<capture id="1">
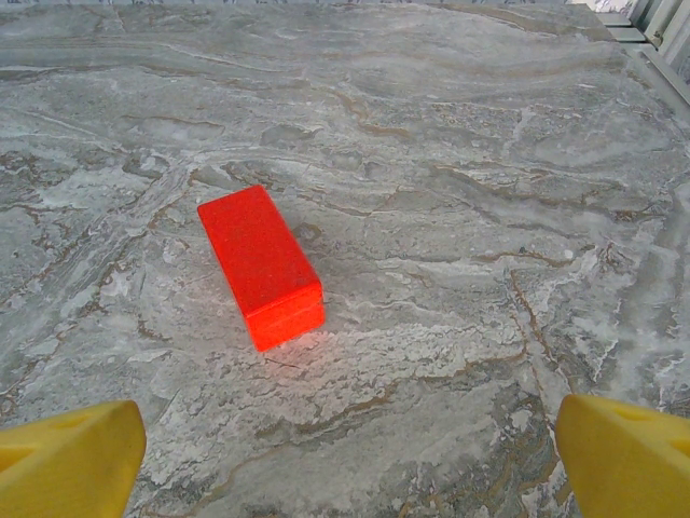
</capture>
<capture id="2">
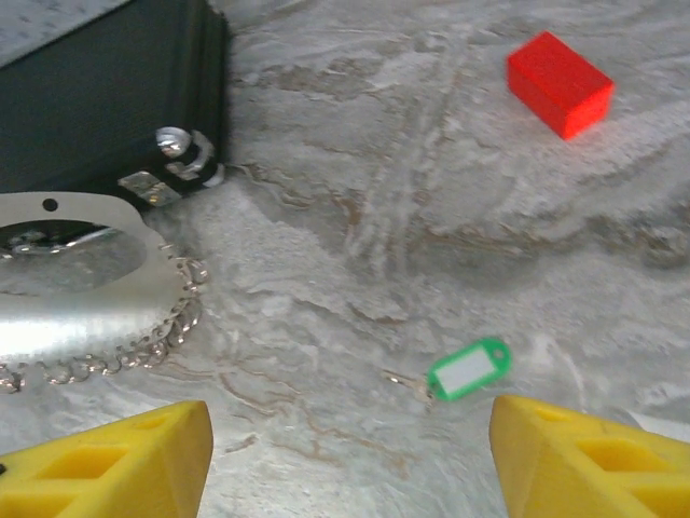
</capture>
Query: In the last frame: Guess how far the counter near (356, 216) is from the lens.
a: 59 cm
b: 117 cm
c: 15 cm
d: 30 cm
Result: d
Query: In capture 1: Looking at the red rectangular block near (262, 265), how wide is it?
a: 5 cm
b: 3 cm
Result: b
